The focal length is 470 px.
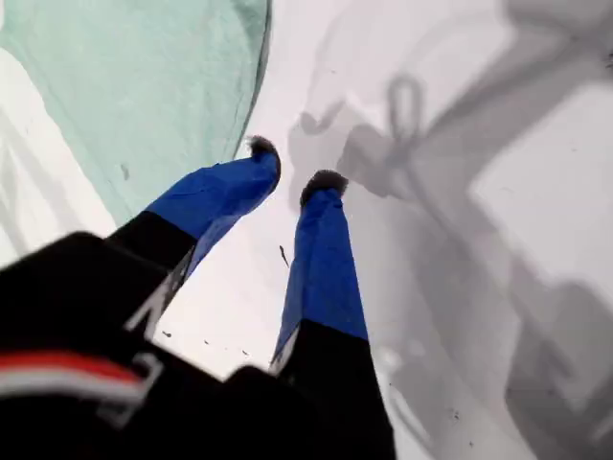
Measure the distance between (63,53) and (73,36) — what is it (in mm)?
25

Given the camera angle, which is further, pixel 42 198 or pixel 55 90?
pixel 42 198

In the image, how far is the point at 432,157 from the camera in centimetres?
15.9

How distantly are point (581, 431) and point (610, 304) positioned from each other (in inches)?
1.77

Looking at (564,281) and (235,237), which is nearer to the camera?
(564,281)

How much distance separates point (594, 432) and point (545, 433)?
16 mm

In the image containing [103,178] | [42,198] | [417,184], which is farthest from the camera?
[42,198]

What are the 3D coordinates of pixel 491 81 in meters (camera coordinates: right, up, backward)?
(0.055, 0.044, -0.139)

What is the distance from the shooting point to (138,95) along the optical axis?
28.7 centimetres

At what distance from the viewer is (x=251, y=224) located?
24.4 centimetres

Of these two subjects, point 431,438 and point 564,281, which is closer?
point 564,281

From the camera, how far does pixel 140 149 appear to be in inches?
11.90

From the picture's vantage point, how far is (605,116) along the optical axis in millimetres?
121

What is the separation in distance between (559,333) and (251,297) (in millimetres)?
160

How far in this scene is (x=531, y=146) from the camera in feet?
0.446

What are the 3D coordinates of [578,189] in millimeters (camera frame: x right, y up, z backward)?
(75, 11, -130)

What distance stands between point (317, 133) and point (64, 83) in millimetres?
260

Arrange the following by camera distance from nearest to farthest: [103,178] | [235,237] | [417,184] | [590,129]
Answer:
[590,129], [417,184], [235,237], [103,178]

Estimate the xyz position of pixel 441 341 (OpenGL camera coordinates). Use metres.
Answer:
(0.052, -0.042, -0.177)

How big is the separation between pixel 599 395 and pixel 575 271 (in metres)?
0.039

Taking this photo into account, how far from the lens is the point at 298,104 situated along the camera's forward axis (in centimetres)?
19.6

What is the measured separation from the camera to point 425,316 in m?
0.179

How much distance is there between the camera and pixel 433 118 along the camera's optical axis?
0.508 ft
